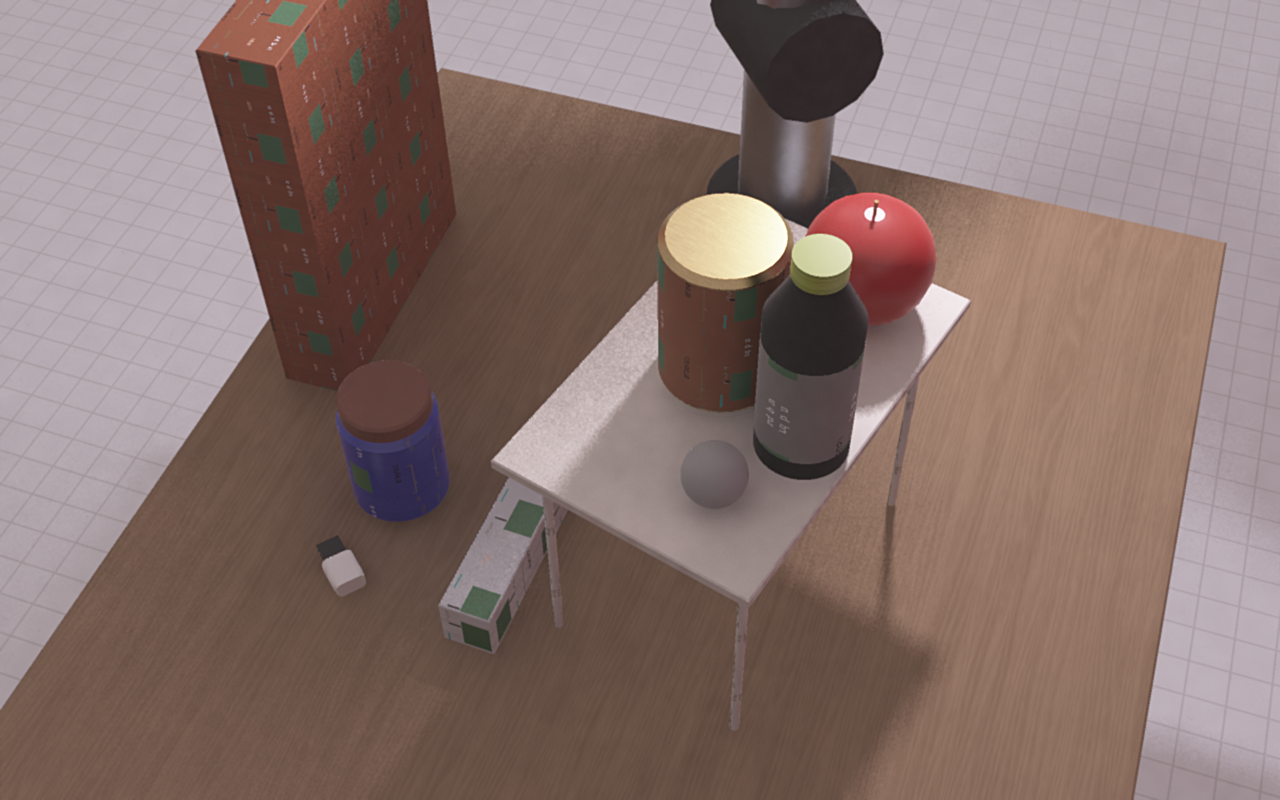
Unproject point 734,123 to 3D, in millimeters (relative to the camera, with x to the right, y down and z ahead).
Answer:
(153, -448, 2567)

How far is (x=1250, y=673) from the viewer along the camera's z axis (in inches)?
75.10

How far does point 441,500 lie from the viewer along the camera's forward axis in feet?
3.653

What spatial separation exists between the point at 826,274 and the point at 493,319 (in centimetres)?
49.7

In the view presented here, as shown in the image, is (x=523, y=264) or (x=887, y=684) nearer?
(x=887, y=684)

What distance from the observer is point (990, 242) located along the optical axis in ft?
4.210

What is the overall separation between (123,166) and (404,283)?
1457 millimetres

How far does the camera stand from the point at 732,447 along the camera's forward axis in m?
0.861

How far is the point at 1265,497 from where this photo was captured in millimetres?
2076

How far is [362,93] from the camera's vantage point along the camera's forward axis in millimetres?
1078

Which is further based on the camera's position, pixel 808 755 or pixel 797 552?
pixel 797 552

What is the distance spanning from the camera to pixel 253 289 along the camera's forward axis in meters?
2.337

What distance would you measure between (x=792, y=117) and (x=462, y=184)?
1.059 feet

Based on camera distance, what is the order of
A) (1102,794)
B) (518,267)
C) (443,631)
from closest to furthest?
(1102,794) < (443,631) < (518,267)

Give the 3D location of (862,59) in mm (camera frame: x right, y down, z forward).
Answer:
(158, -242, 1126)

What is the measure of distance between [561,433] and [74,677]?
0.382 meters

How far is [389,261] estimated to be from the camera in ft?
3.918
